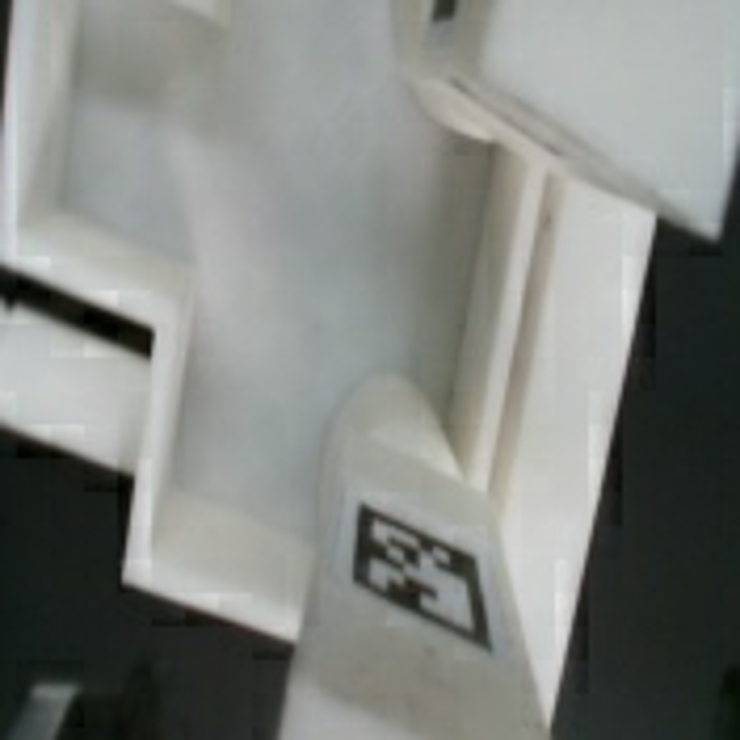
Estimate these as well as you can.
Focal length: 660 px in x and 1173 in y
depth to pixel (531,182): 13.7cm
pixel (531,182) to pixel (447,405) dist: 4.4cm
lens-to-pixel (435,103) distance: 14.1cm
measured depth of pixel (119,397): 14.7cm
pixel (401,628) distance from viewpoint: 8.6cm
